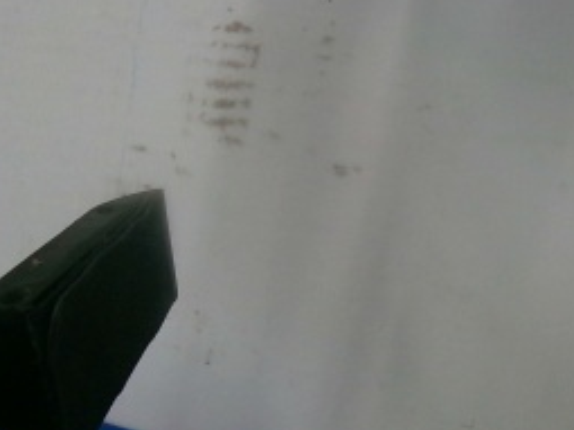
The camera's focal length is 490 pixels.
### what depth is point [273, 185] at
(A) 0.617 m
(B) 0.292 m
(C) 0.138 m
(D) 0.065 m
B

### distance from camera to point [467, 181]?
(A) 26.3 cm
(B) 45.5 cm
A

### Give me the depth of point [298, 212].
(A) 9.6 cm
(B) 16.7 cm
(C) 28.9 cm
C

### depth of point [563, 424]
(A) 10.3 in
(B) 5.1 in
A

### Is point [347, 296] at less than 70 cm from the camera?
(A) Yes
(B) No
A

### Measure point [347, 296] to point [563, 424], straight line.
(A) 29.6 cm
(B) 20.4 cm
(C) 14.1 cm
C

